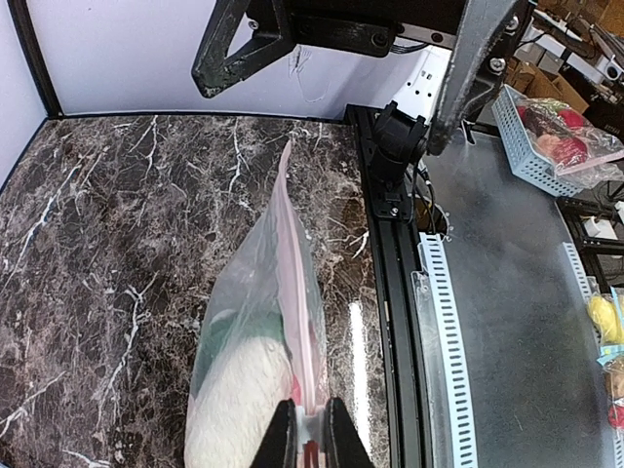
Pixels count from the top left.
depth of the spot at column 567, row 381
(Unit: millimetres) A rough figure will do. Write numbers in words. Four hundred five millimetres.
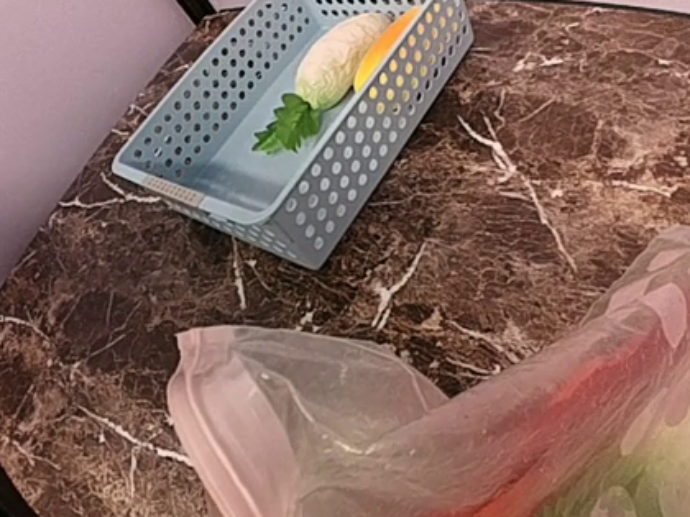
depth of the spot at column 636, row 43
(Unit: millimetres) A rough figure will do. Write numbers in words. Four hundred fifteen millimetres.
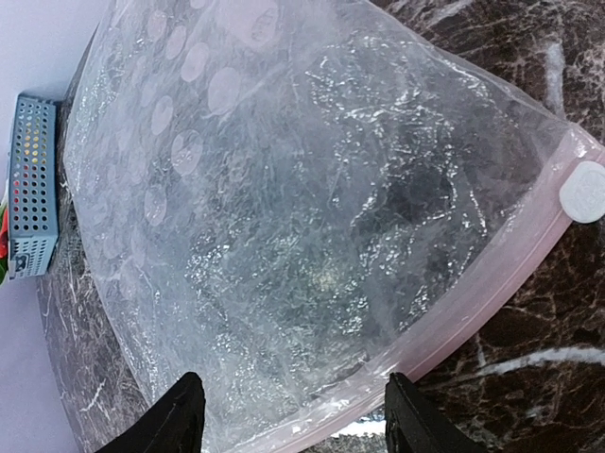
depth of the spot at column 60, row 85
(Unit: millimetres) A rough figure will do. Write numbers in words. Four hundred thirty-five millimetres.
